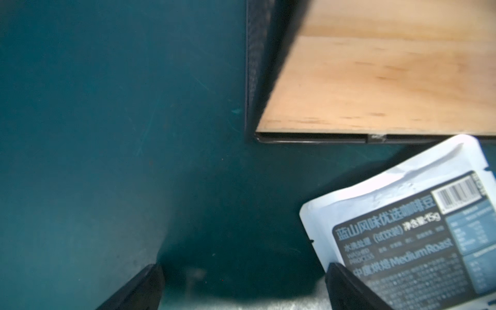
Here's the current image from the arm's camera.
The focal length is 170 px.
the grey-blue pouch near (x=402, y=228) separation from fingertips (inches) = 3.3
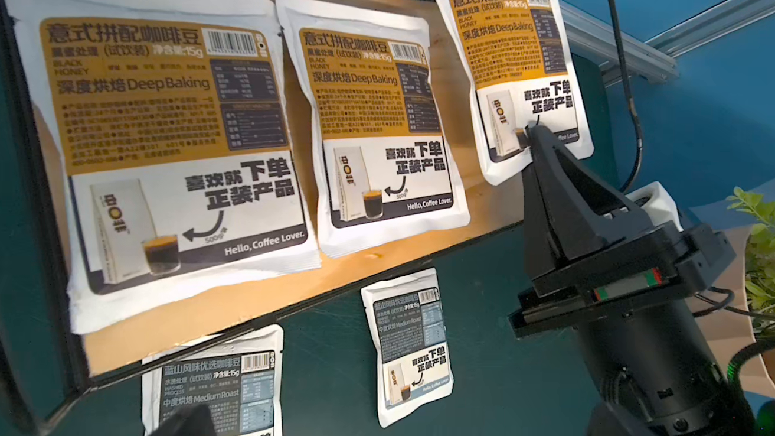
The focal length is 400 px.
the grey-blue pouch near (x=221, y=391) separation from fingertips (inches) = 10.2
